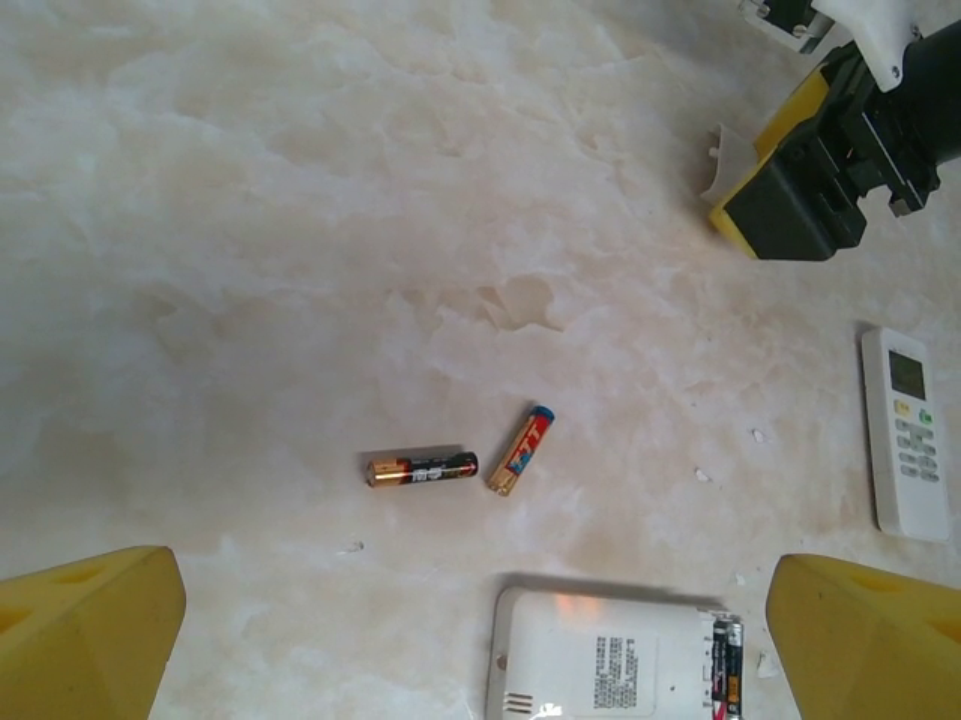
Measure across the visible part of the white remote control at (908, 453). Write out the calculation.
Real size ≈ 12.9 cm
Endpoints: (897, 333), (916, 537)
Apparent size = √((916 − 897)² + (537 − 333)²) = 205 px
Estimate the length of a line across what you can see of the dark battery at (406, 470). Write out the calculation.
Real size ≈ 4.4 cm
Endpoints: (366, 474), (478, 464)
Apparent size = √((478 − 366)² + (474 − 464)²) = 112 px
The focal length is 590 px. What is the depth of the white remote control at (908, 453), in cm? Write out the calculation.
Distance from the camera = focal length × real size / apparent size = 590 × 12.9 / 205 = 37.1 cm
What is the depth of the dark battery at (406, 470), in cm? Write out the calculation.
Distance from the camera = focal length × real size / apparent size = 590 × 4.4 / 112 = 23.2 cm
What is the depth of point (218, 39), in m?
0.235
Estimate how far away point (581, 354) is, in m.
0.281
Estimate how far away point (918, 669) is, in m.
0.065
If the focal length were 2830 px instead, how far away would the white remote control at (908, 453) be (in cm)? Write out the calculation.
Distance from the camera = focal length × real size / apparent size = 2830 × 12.9 / 205 = 178.1 cm
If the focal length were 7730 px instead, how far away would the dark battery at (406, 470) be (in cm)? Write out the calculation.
Distance from the camera = focal length × real size / apparent size = 7730 × 4.4 / 112 = 303.7 cm
